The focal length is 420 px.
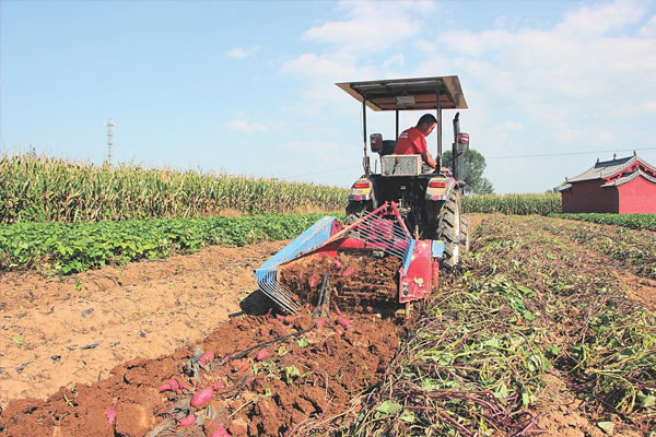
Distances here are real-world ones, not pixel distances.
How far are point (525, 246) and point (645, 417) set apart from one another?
17.3 feet

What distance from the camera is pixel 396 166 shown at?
5.21 meters

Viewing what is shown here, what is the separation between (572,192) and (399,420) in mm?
32036

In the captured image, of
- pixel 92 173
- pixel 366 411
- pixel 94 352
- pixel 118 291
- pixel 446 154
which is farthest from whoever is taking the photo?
pixel 446 154

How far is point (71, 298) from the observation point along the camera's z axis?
5.00 metres

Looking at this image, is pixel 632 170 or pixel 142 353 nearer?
pixel 142 353

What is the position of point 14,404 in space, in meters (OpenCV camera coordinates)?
(-1.89, 1.12, 2.52)

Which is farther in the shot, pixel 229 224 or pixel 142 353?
pixel 229 224

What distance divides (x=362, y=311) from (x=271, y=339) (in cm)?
94

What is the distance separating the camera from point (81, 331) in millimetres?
4070

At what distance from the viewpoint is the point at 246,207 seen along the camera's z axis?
1616 centimetres

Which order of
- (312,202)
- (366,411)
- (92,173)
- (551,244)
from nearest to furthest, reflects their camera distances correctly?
(366,411) < (551,244) < (92,173) < (312,202)

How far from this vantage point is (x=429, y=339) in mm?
3170

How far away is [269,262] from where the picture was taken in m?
4.20

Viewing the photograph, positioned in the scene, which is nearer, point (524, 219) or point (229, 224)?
point (229, 224)

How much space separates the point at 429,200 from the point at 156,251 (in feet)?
15.2

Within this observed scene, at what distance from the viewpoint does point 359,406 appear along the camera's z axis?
2.61m

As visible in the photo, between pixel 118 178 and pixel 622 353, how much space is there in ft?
36.9

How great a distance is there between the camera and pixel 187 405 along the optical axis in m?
2.61

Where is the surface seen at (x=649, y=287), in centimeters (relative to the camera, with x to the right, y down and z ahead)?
(445, 96, 578)

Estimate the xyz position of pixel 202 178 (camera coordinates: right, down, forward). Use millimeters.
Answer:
(-4206, -1341, 14047)

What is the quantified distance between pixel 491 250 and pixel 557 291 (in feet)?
6.00

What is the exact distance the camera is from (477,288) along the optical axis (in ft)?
13.8
